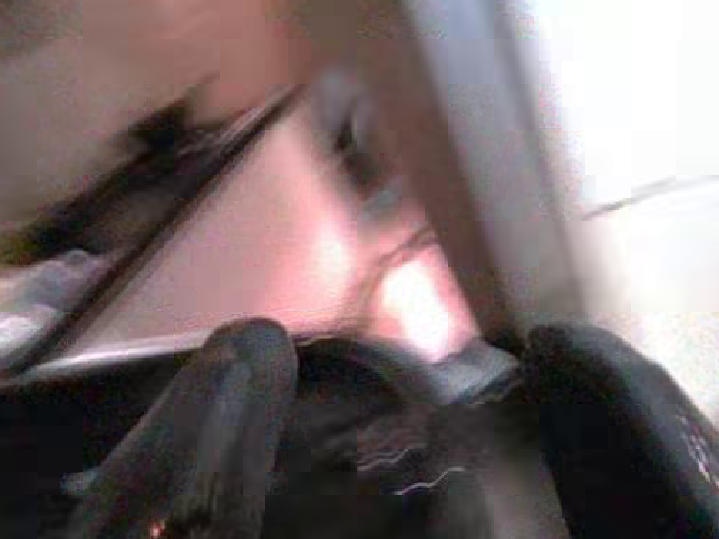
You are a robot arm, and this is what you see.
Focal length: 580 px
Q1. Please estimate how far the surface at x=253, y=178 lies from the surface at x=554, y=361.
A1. 81.6 cm.

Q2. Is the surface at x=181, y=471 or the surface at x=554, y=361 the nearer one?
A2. The surface at x=181, y=471.

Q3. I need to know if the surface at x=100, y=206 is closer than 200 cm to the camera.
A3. Yes.

